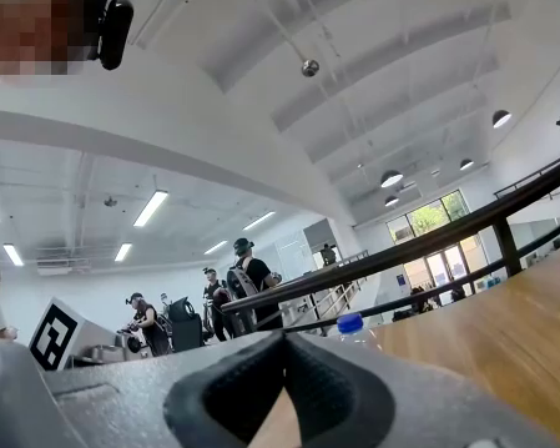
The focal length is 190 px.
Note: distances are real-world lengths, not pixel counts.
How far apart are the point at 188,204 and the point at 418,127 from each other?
6446 millimetres

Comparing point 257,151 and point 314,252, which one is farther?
point 314,252

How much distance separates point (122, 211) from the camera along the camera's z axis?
3.695 meters

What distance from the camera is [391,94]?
3.341m

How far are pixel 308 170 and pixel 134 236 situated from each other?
5182 mm

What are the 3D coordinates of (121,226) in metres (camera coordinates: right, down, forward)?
(-4.187, -0.006, 4.138)

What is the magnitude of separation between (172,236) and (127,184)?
9.003 feet

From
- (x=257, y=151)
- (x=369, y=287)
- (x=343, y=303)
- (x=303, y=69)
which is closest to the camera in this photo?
(x=303, y=69)

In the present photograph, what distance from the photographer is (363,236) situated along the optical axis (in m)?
6.544

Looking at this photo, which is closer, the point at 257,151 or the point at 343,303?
the point at 257,151

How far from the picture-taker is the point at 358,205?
6797mm

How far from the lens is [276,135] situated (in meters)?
3.367

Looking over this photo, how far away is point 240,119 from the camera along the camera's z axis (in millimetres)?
2432

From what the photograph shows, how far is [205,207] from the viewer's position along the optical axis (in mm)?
4821

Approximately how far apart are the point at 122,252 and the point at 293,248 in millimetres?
4794

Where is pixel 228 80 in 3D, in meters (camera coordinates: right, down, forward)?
(-0.696, -1.987, 2.244)

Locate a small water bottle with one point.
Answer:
(351, 326)

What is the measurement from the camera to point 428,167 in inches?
215.34
